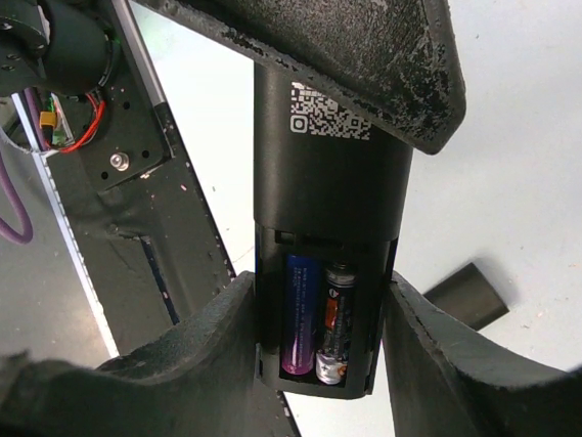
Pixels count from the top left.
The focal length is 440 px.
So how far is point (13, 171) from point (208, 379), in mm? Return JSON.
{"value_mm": 420}
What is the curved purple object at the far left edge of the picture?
A purple cable
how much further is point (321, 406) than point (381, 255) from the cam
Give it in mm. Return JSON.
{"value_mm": 203}
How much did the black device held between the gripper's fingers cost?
I can't tell its price from the photo.
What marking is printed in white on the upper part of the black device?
A QR-style code
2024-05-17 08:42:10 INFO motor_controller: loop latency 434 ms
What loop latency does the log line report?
The log line reports a loop latency of 434 ms.
